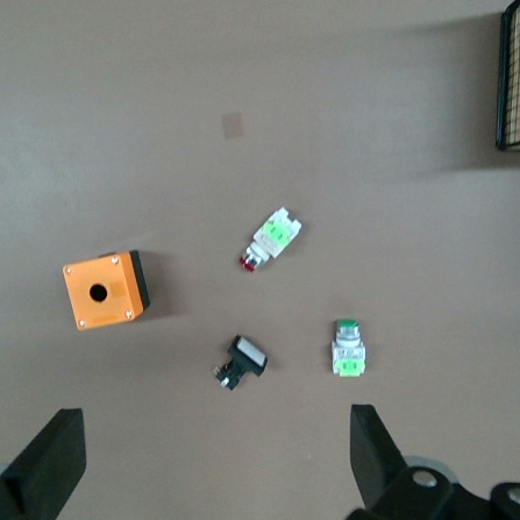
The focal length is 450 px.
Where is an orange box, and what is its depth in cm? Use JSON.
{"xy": [107, 287], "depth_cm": 51.9}
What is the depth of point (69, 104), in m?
0.559
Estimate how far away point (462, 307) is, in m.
0.550
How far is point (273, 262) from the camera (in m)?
0.562
